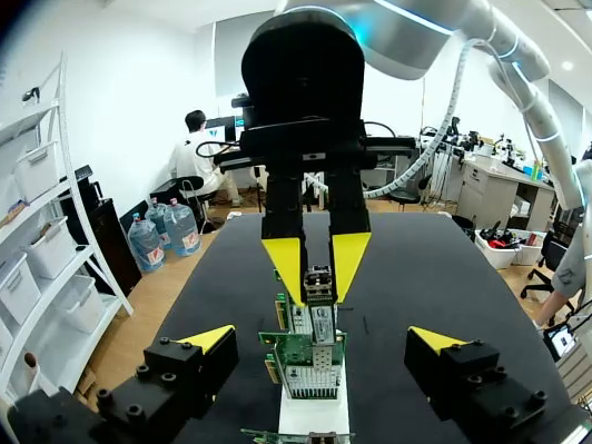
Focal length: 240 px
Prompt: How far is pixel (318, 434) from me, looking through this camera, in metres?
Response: Pixel (318, 434) sits about 0.087 metres away.

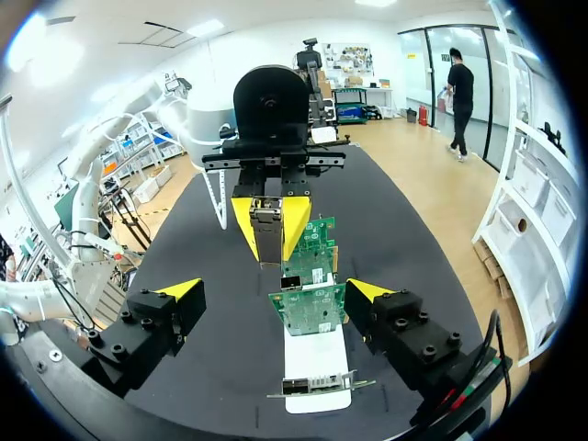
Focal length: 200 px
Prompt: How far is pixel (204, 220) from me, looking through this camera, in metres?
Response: Pixel (204, 220) sits about 0.486 metres away.

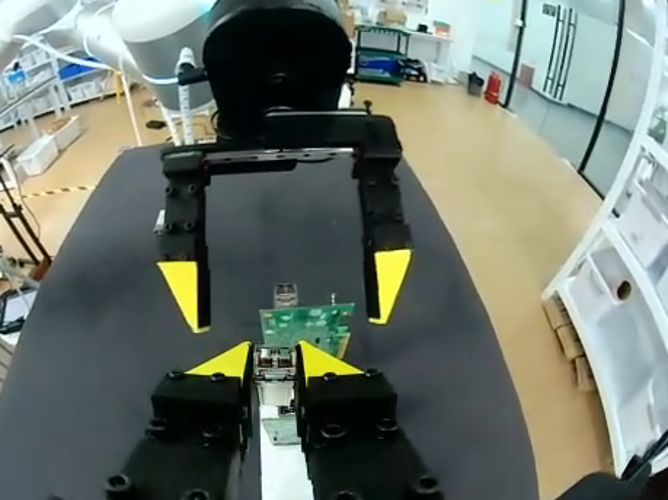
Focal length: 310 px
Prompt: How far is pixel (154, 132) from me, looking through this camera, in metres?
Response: Pixel (154, 132) sits about 2.335 metres away.

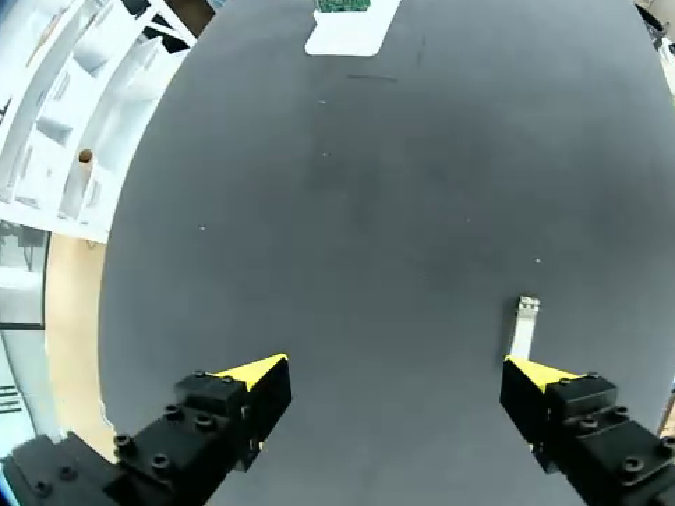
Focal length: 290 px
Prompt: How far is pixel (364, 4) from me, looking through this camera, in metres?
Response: Pixel (364, 4) sits about 0.206 metres away.

